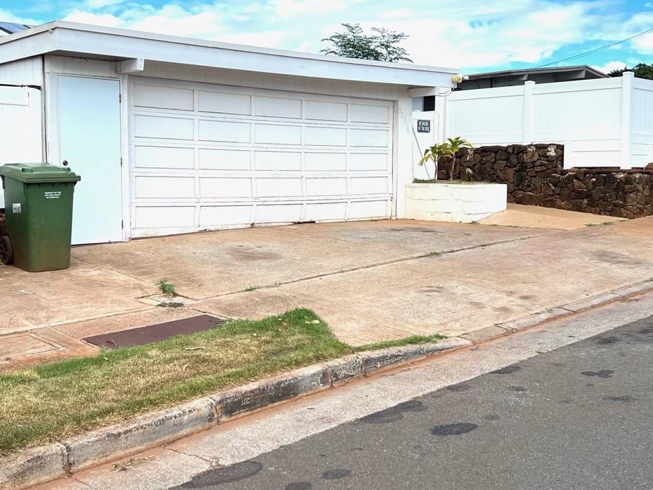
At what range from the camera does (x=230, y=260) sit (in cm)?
1045

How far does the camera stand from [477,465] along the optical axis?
14.5 ft

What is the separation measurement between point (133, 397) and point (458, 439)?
2078mm

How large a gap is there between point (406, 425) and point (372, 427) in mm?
218

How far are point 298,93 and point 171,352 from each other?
27.6 feet

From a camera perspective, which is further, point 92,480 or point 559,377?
point 559,377

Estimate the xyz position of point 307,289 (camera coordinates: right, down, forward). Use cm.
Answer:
(-21, 49, 895)

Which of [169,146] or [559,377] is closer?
[559,377]

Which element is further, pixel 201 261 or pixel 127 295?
pixel 201 261

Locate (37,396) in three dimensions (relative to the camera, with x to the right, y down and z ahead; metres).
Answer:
(-1.87, 0.98, 5.17)

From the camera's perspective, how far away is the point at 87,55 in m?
10.7

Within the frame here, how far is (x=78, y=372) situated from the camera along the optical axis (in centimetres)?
567

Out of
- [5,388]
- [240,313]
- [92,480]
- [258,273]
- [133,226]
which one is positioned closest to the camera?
[92,480]

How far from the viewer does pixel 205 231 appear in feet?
41.7

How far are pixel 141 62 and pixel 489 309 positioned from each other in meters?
5.94

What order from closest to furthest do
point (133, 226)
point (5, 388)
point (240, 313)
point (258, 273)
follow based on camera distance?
point (5, 388) → point (240, 313) → point (258, 273) → point (133, 226)

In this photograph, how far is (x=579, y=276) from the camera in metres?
10.1

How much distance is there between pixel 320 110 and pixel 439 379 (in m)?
8.84

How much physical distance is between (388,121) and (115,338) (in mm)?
9848

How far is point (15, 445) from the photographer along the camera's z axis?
14.8 feet

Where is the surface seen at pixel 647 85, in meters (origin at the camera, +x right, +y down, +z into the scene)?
(6.66, -3.31, 16.76)

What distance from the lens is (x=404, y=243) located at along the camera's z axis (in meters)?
12.3

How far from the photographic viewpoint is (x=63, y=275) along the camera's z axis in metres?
9.17
